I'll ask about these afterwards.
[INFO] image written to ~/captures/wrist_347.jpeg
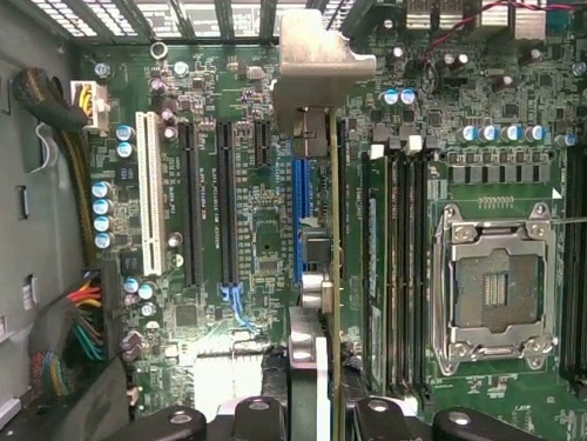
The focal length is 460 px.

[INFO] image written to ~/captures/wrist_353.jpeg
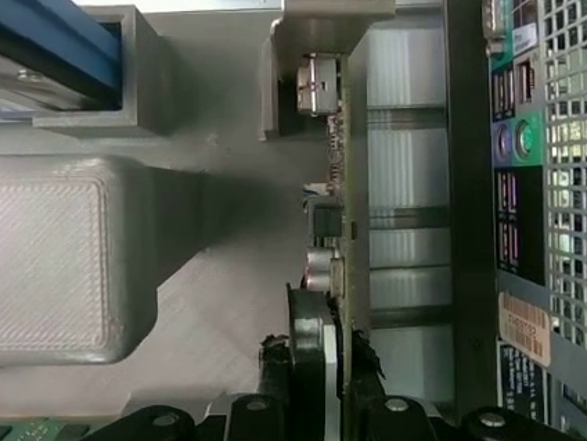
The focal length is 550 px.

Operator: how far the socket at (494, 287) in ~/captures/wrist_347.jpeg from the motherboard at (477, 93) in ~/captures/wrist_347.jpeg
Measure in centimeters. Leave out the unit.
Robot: 11.4
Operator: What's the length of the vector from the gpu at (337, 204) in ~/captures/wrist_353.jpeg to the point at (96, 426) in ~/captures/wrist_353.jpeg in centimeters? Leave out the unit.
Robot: 13.2
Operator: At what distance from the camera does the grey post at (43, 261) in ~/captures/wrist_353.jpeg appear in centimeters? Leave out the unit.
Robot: 7.3
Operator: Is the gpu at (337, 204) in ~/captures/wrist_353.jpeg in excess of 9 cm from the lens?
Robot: yep
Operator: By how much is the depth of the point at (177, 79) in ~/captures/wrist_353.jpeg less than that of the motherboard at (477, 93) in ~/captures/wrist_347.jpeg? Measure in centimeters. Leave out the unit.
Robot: 5.7
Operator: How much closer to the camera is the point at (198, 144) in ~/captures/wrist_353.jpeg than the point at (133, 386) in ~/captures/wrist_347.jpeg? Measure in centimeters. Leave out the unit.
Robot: 4.9
